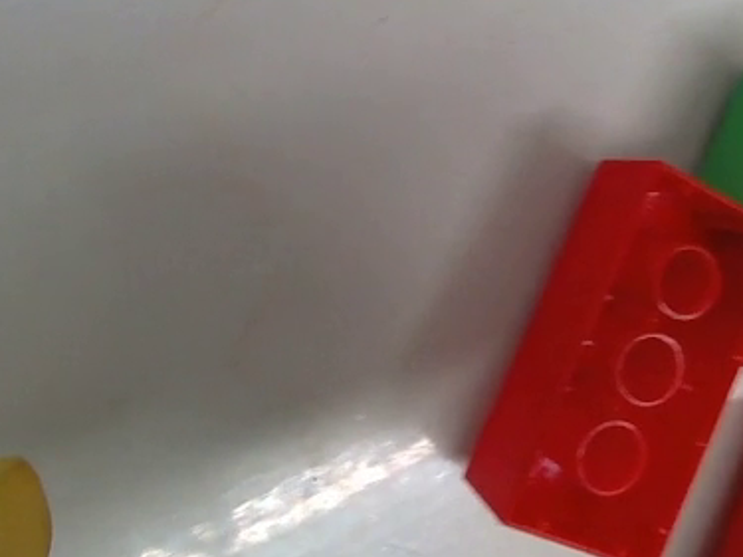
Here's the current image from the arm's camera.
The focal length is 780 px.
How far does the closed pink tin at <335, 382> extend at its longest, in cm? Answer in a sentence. I can't see the closed pink tin here.
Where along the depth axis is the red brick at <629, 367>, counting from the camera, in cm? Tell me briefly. 12.9 cm.
